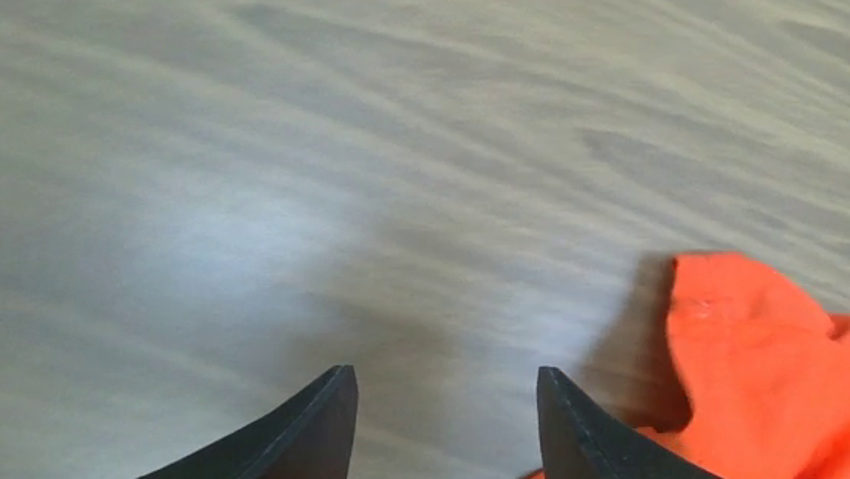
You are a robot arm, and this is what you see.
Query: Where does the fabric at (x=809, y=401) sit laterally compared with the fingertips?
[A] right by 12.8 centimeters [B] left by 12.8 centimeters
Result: [A] right by 12.8 centimeters
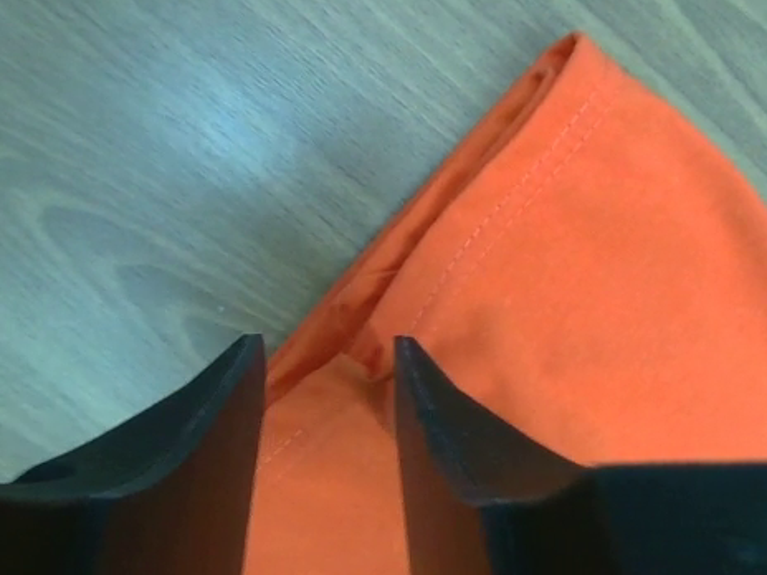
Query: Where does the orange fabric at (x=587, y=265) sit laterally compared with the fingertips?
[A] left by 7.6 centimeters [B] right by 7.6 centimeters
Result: [B] right by 7.6 centimeters
